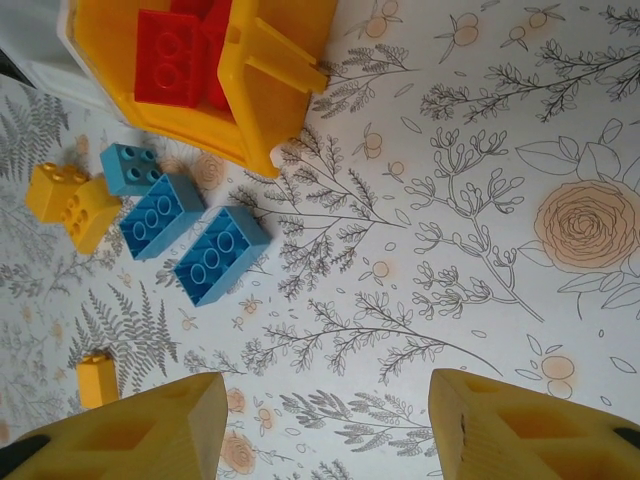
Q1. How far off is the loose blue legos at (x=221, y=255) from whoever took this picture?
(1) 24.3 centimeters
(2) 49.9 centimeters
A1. 1

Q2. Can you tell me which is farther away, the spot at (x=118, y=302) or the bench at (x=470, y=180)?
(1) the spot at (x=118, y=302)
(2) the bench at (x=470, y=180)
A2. 1

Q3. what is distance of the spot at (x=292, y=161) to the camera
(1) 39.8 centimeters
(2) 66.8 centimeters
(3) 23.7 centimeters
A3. 3

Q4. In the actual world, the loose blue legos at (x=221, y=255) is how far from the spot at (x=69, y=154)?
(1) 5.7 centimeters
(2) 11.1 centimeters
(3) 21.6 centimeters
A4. 3

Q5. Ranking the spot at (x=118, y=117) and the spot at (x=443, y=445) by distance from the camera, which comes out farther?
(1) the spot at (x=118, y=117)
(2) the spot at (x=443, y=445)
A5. 1

